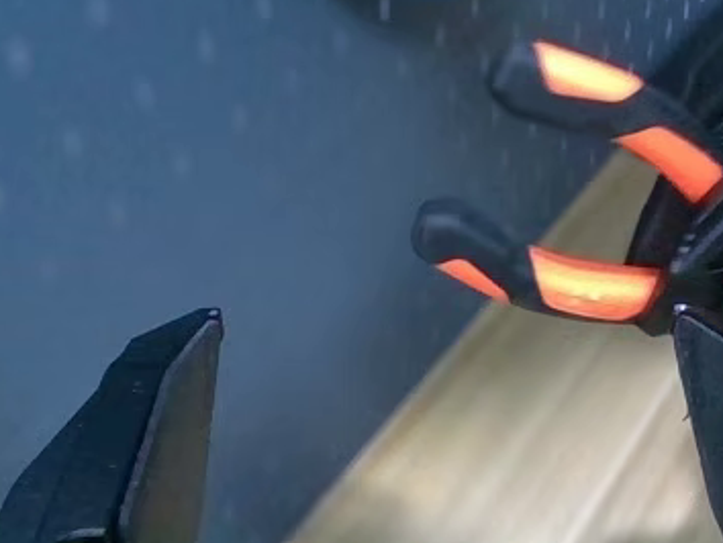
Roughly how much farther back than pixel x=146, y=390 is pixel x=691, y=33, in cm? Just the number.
39.4
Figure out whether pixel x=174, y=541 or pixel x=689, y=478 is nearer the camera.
pixel x=174, y=541
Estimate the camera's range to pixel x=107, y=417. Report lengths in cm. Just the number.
9.7
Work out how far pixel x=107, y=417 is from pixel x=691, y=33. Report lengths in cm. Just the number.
49.2
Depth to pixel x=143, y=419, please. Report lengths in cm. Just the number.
9.7
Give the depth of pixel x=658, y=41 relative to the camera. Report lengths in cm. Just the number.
46.5
